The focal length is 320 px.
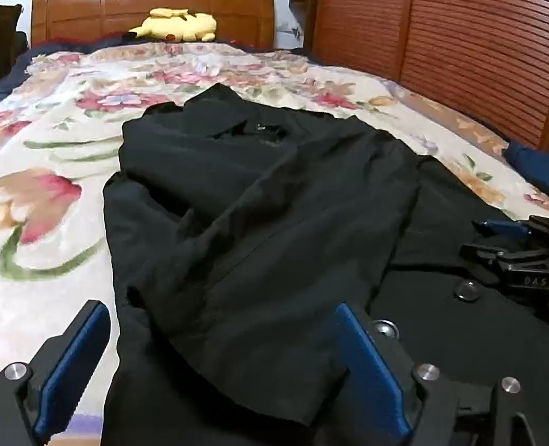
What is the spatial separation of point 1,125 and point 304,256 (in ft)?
2.03

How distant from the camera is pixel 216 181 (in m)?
0.29

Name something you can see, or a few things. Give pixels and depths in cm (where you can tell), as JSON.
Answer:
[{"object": "yellow plush toy", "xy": [176, 25], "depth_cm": 134.5}, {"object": "dark blue cloth", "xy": [545, 178]}, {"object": "flowered bedspread", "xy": [19, 193], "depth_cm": 26.9}, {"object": "slatted wardrobe", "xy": [466, 15], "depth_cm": 80.8}, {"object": "large black coat", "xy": [260, 205], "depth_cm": 23.9}]

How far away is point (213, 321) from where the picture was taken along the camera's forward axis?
147 mm

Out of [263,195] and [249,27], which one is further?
[249,27]

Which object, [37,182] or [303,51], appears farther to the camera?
[303,51]

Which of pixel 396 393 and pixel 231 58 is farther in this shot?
pixel 231 58

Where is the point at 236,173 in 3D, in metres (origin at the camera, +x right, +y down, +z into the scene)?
(-0.035, -0.046, 0.304)

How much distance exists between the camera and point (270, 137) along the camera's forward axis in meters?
0.49

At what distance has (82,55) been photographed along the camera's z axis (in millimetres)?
1105

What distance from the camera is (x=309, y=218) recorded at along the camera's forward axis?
0.24 m

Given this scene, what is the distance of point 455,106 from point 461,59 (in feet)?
0.56

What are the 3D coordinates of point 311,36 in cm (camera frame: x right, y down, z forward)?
(23.4, -100.7, 157.4)

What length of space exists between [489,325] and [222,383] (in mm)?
182

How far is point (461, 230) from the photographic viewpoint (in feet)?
0.94

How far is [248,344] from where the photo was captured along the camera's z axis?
0.461ft

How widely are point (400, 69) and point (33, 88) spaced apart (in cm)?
130.9

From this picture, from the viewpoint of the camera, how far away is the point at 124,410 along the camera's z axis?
0.390ft
